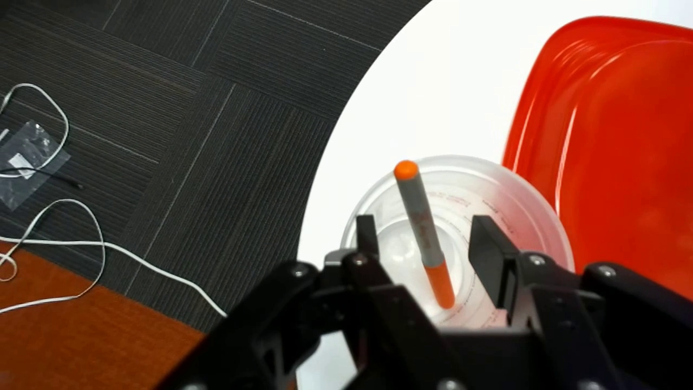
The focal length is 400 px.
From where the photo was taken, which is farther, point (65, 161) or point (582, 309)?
point (65, 161)

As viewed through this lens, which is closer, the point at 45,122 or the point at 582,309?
the point at 582,309

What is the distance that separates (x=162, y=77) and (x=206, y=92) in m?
0.129

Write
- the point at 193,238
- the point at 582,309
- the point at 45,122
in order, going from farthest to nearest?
the point at 45,122, the point at 193,238, the point at 582,309

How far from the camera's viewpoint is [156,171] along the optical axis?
1038 mm

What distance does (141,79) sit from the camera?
3.563 feet

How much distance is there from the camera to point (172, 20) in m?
1.118

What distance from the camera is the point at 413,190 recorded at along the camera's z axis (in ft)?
0.469

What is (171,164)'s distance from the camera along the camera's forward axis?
1041 millimetres

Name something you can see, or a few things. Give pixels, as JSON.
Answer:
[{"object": "orange marker", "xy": [422, 225]}]

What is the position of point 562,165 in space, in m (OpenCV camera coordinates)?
(0.136, -0.019, 0.255)

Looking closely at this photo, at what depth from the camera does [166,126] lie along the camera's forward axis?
106.0cm

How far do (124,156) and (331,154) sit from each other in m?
0.957

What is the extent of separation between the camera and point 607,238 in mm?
247

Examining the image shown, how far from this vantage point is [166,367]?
951 millimetres

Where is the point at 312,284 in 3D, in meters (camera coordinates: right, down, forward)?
(-0.011, 0.025, 0.114)

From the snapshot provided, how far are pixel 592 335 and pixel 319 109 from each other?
3.326 feet

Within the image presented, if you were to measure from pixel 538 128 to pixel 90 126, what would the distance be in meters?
1.150
